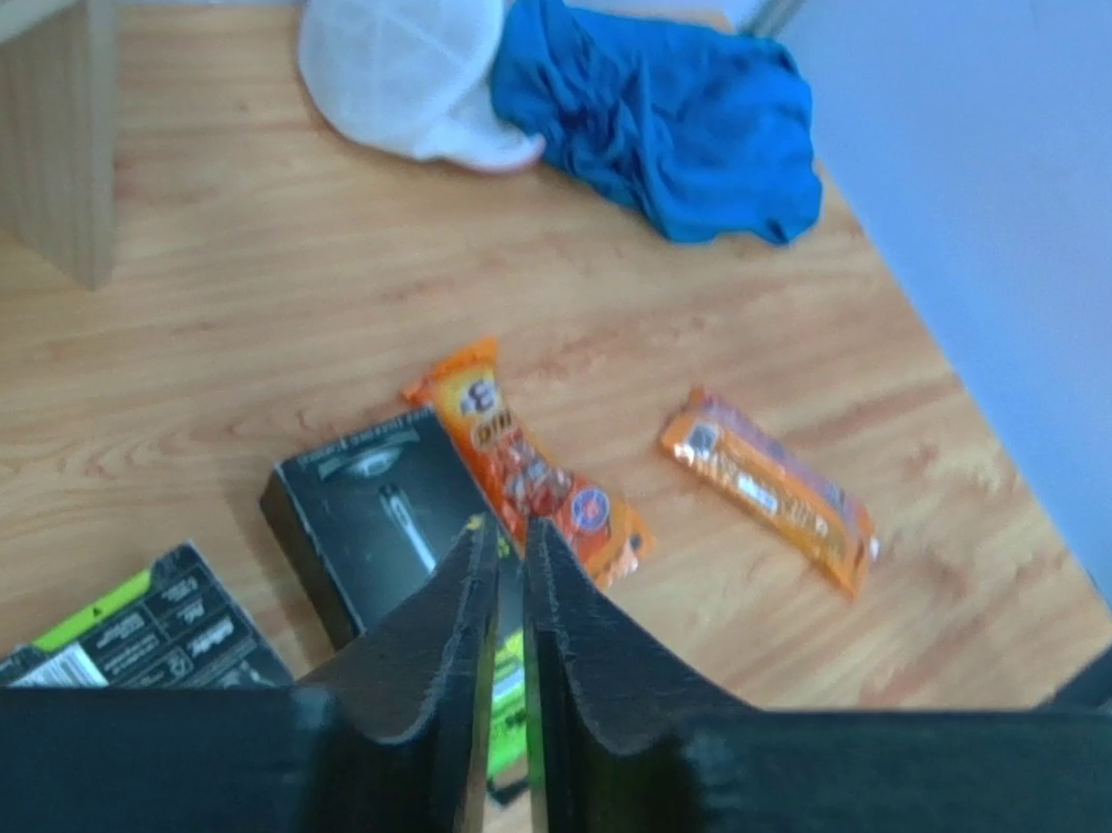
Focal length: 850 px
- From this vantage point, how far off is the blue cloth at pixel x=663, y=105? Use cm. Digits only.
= 71.5
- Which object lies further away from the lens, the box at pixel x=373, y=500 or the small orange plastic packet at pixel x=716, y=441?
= small orange plastic packet
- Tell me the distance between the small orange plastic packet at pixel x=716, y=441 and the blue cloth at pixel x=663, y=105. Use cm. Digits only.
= 30.8
